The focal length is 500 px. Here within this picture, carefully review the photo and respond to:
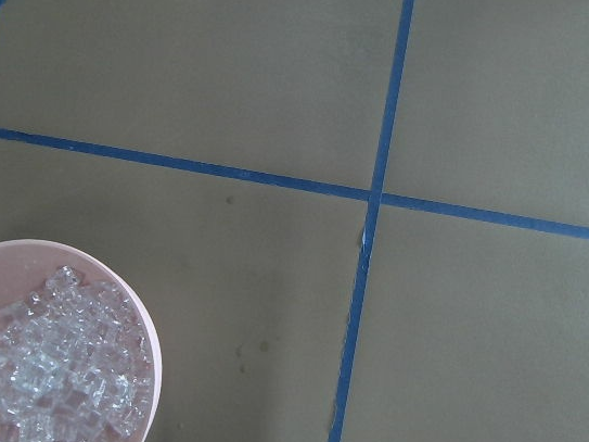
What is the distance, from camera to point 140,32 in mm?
491

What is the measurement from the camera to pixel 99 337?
0.403 m

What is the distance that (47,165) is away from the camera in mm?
475

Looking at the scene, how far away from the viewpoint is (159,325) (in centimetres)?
45.0

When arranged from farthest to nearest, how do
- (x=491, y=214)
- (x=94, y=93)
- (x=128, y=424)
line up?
(x=94, y=93) → (x=491, y=214) → (x=128, y=424)

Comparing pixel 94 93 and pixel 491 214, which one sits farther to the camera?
pixel 94 93

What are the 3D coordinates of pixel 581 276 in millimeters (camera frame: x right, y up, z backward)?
(250, -48, -440)

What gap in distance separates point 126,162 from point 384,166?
242mm

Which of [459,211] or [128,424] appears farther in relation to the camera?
[459,211]

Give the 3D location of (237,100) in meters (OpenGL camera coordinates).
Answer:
(-0.055, 0.115, -0.476)

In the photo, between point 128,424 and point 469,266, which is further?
point 469,266

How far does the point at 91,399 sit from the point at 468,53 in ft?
1.464

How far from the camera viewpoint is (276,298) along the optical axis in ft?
1.470

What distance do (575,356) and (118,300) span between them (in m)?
0.388

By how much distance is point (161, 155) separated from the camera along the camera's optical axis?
0.471 metres

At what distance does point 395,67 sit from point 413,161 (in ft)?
0.301

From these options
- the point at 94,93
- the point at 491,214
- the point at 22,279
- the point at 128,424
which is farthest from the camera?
the point at 94,93

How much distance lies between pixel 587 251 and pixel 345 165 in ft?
0.735

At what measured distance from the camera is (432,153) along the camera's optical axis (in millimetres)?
461

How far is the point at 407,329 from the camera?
440 mm

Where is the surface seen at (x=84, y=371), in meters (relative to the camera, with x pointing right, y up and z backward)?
(-0.167, -0.119, -0.395)

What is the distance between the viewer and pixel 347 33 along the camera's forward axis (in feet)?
1.578

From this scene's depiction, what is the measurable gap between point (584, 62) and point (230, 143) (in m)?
0.336
